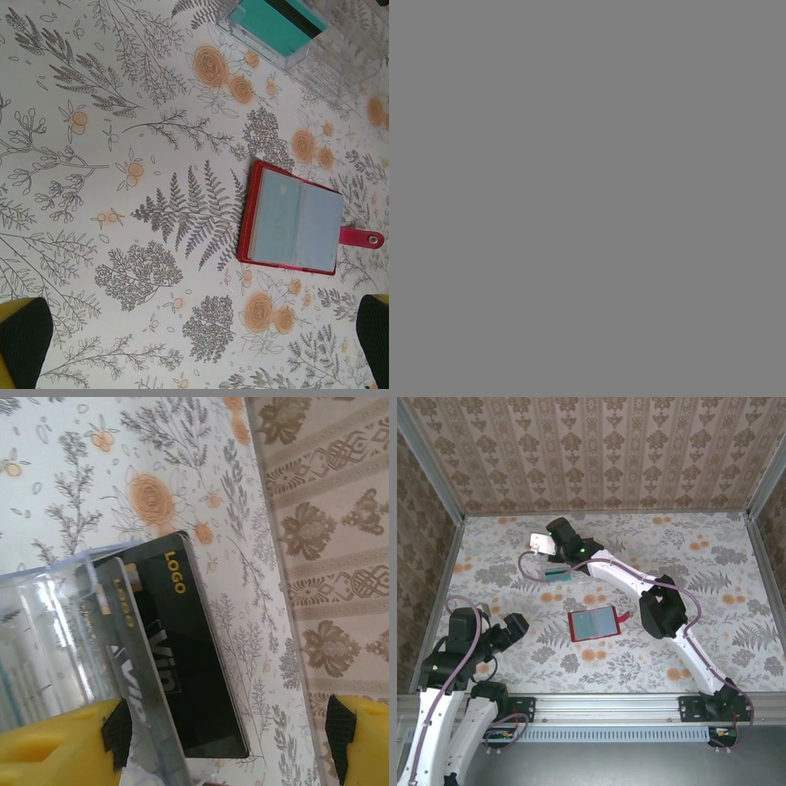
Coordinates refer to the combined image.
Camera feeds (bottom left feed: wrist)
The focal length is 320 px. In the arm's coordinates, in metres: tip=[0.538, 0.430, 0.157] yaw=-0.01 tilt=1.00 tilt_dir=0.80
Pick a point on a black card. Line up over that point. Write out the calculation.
Black card: at (195, 665)
Where the gripper would land: (158, 703)
Offset right in the image ≈ 0.012 m
Offset up in the image ≈ 0.013 m
Image right, in the arm's axes = (cos(yaw), sin(yaw)) = (cos(-0.01), sin(-0.01)) = (1.000, -0.010)
Image up, in the arm's axes = (-sin(yaw), cos(yaw)) = (0.010, 1.000)
Move = offset right · image right + offset up · image up = 0.012 · (1.000, -0.010) + 0.013 · (0.010, 1.000) = (0.012, 0.013) m
Goal = tip + move = (0.538, 0.430) + (0.012, 0.013) = (0.550, 0.443) m
Distance to move = √(0.012² + 0.013²) = 0.018 m
Lined up before the move (within 0.02 m)? 0.018 < 0.02, so yes
